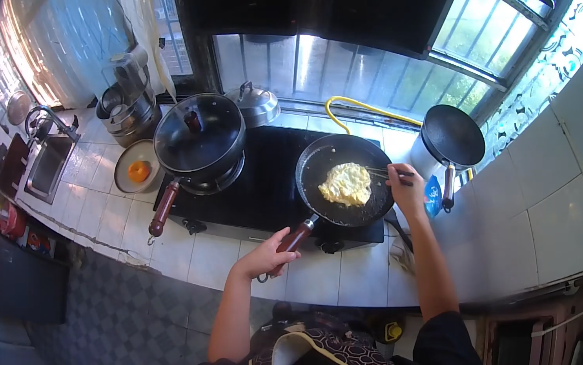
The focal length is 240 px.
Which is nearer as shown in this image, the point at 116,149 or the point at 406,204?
the point at 406,204

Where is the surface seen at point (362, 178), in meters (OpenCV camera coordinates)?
(0.204, -0.013, 0.678)

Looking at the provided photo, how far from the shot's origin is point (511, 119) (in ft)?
1.906

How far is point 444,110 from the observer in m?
0.756

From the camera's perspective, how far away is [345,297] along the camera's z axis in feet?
2.060

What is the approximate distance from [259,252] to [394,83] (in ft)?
2.585

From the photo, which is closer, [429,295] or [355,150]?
[429,295]

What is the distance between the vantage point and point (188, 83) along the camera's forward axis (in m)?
0.917

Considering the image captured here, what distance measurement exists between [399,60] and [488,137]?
1.572ft

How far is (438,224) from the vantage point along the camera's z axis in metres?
0.626

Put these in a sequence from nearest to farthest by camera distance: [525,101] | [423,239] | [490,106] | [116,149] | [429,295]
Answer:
1. [429,295]
2. [423,239]
3. [525,101]
4. [490,106]
5. [116,149]

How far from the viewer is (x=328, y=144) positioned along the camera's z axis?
729 millimetres

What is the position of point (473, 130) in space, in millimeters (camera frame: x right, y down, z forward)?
(644, -193, 674)

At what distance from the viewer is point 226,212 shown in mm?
725

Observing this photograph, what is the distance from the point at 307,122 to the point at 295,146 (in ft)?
0.594

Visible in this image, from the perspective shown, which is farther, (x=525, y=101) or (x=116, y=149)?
(x=116, y=149)

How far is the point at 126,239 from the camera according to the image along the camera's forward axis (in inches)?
27.52

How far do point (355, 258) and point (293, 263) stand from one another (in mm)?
185

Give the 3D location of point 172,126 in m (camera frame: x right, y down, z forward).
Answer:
(-0.403, -0.185, 0.727)

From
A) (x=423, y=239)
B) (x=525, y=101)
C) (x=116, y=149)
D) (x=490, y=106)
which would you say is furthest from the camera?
(x=116, y=149)

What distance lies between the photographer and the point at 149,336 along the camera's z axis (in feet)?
3.594

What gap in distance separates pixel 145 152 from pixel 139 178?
11.3cm

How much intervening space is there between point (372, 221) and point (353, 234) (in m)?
0.065
